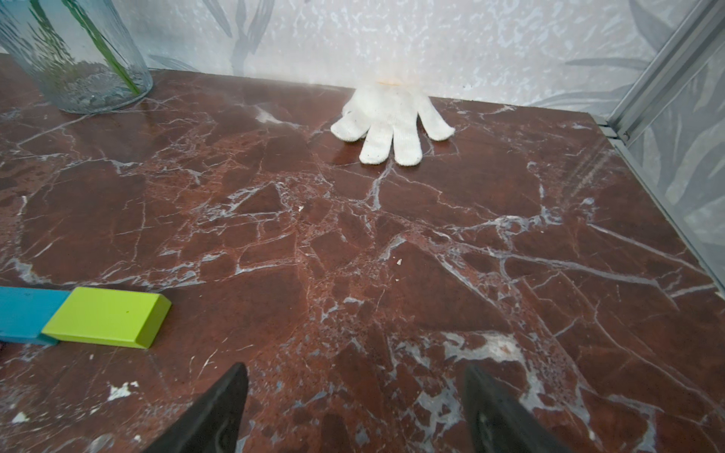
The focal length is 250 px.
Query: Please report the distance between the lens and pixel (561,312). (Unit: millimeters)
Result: About 187 millimetres
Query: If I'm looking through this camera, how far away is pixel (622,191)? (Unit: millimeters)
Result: About 264 millimetres
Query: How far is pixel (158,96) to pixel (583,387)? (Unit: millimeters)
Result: About 543 millimetres
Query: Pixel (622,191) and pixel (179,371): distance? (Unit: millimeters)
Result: About 419 millimetres
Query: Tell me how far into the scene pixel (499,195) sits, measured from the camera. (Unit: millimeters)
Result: About 258 millimetres
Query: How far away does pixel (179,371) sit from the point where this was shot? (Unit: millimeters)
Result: About 159 millimetres
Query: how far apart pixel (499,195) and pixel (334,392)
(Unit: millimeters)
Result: About 226 millimetres
